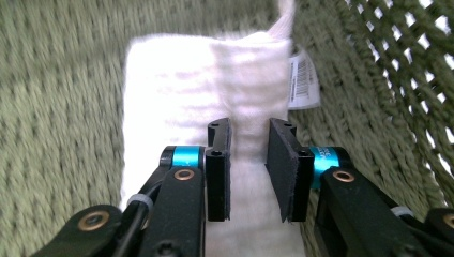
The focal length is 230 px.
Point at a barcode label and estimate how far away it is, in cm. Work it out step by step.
Location: (303, 80)
Edge pixels: (290, 80), (317, 80)
Size in pixels = 317 - 290 = 27 px
Actual size ≈ 1.4 cm
Distance from the camera = focal length × actual size / size in pixels = 230 × 1.4 / 27 = 11.9 cm
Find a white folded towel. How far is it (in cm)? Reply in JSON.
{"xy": [171, 91], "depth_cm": 13.1}
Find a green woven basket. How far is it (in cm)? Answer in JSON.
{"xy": [53, 107], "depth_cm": 14.2}
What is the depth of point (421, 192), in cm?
10.6
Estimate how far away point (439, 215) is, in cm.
5.7
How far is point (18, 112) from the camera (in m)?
0.142
